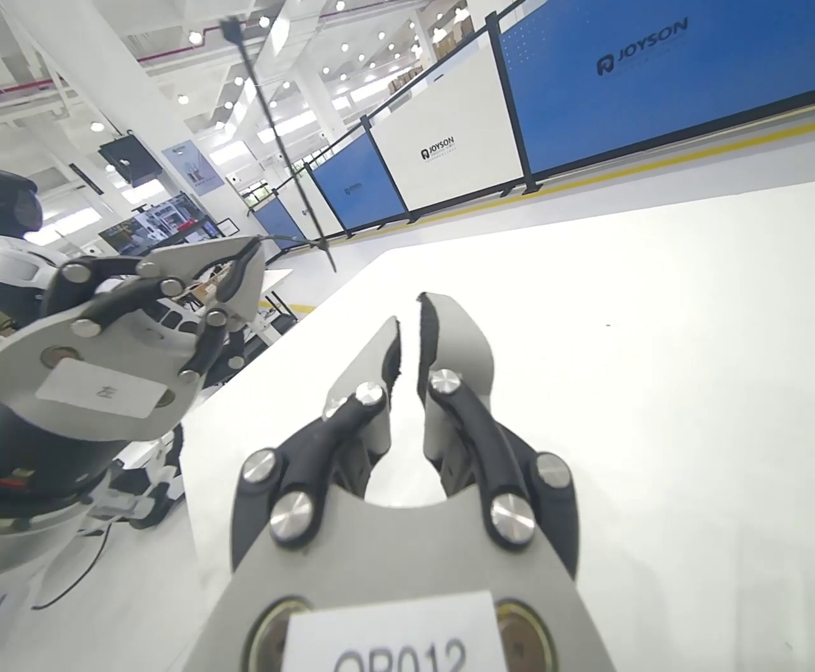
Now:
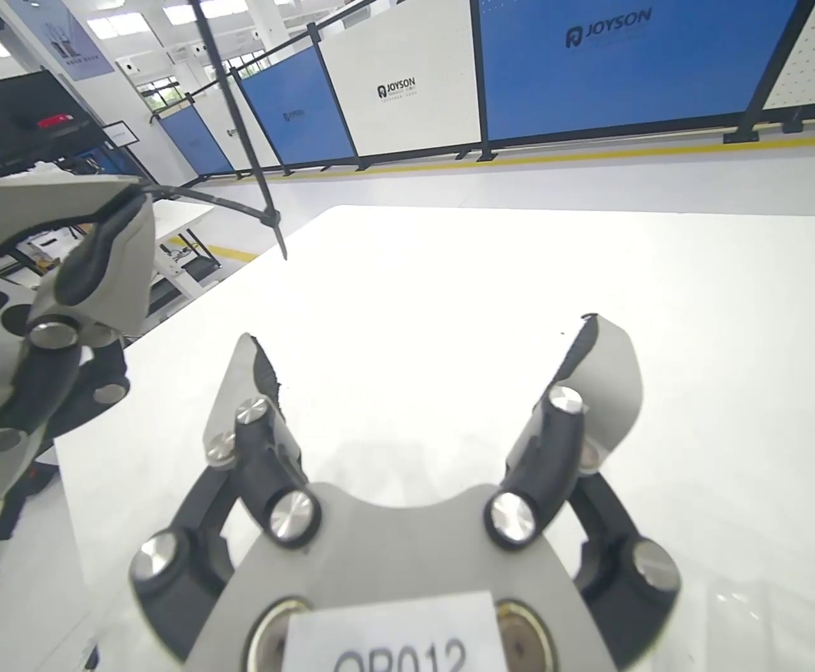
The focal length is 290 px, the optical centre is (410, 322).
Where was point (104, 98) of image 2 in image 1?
[217, 204]
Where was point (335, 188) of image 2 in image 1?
[391, 240]
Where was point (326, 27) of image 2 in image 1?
[376, 115]
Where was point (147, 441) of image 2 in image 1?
[241, 451]
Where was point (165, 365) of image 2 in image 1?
[255, 392]
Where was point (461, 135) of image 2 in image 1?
[503, 174]
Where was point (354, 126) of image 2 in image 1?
[403, 187]
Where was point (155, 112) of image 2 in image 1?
[251, 207]
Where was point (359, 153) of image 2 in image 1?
[409, 208]
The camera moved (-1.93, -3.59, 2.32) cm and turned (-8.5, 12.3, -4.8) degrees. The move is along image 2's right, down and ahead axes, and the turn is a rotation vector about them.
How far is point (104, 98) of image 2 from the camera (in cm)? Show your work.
Same point in image 1: (217, 204)
Lens distortion: too large to triangulate
Estimated depth ≈ 333.5 cm
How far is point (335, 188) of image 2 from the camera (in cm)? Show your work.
Same point in image 1: (391, 240)
Lens distortion: small
Without the rotation = (391, 240) rotated by (8.5, -12.3, 4.8) degrees = (333, 183)
Shift in y = 183 - 188 = -5 px, too small to triangulate
Estimated depth ≈ 266.1 cm
